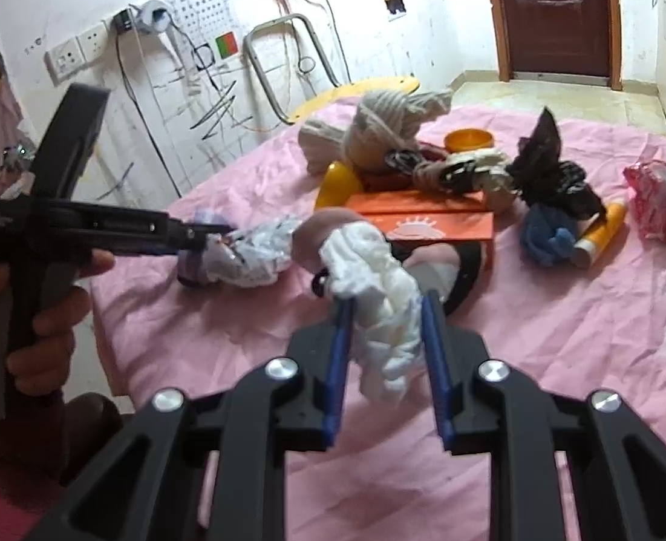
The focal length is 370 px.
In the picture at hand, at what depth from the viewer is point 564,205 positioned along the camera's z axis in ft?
0.57

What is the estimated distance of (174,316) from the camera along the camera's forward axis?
0.24 metres

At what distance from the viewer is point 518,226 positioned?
0.695 feet

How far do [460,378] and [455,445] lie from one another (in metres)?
0.02

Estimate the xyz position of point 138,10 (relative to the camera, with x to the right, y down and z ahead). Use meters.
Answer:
(-0.525, -0.612, 0.673)

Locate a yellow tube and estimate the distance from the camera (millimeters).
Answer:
(603,231), 168 millimeters

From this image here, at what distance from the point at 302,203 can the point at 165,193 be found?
806mm

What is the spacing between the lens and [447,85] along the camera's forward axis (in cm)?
217.6

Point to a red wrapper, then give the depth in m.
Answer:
[663, 201], 0.150 m

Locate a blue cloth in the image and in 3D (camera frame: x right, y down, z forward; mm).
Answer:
(548, 237), at (112, -14, 171)

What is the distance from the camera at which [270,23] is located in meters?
1.02

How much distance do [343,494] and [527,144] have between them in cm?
19.4

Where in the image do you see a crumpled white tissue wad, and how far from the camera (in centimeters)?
(385, 310), 11.5 centimeters

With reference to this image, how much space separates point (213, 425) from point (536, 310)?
0.519 ft

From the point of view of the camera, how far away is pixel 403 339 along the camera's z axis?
4.43 inches

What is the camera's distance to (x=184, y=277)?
255mm

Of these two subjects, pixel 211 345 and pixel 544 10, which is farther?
pixel 544 10

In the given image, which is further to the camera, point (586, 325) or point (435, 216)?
point (435, 216)

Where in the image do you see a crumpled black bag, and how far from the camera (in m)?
[548, 170], 0.173 m

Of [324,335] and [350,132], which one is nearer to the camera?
[324,335]

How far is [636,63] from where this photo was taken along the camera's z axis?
1497 millimetres

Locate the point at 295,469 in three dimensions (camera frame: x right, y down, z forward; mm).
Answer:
(-19, 88, 147)
